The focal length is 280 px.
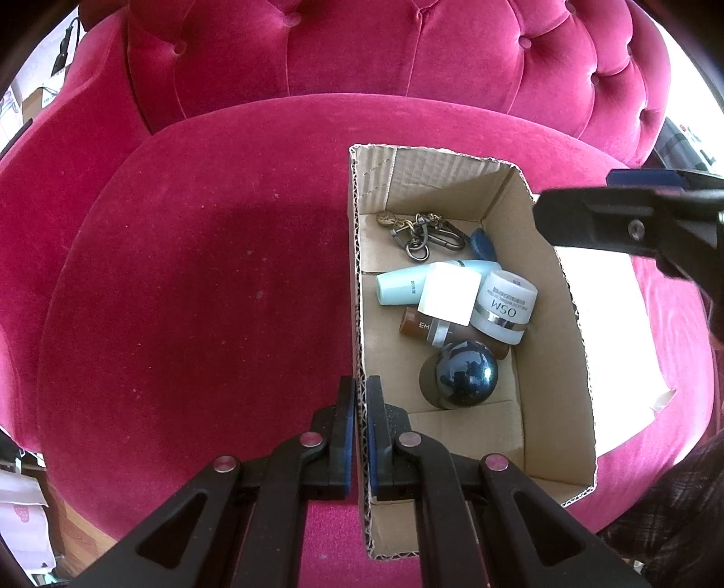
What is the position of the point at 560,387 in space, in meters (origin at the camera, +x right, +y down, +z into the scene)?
(0.113, 0.042, 0.121)

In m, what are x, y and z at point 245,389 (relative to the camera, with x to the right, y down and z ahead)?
(-0.070, 0.048, 0.160)

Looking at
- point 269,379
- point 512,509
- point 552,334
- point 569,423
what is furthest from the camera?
point 269,379

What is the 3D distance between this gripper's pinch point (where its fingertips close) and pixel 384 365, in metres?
0.039

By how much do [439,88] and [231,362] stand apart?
0.455m

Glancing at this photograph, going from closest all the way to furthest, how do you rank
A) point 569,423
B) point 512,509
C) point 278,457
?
point 512,509 < point 278,457 < point 569,423

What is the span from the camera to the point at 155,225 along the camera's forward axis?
21.0 centimetres

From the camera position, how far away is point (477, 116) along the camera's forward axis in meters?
0.294

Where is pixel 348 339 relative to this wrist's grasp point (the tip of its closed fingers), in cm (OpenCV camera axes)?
(-0.5, -1.8, 4.3)

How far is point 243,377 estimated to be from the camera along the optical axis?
163mm

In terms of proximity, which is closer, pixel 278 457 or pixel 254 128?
pixel 278 457

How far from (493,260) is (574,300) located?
0.266 feet

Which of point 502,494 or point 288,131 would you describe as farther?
point 288,131

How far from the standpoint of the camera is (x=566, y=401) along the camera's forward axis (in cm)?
11.5

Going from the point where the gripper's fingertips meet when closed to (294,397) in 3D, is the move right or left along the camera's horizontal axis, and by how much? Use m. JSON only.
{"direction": "left", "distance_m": 0.038}

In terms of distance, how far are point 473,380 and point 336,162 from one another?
0.726 ft

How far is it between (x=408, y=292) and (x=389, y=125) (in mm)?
229

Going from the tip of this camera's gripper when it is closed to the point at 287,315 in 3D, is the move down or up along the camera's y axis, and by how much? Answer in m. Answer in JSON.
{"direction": "up", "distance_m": 0.033}

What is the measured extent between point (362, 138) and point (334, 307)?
0.647ft

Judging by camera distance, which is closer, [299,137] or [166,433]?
[166,433]

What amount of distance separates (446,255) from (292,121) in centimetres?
24.6

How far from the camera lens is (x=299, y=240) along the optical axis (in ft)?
0.662

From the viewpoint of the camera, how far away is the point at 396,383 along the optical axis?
0.529 feet

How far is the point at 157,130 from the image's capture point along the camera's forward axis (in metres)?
0.317

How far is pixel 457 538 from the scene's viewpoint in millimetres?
41

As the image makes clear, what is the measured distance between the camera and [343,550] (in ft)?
0.403

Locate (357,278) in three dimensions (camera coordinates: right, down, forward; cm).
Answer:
(0.0, -1.4, 11.6)
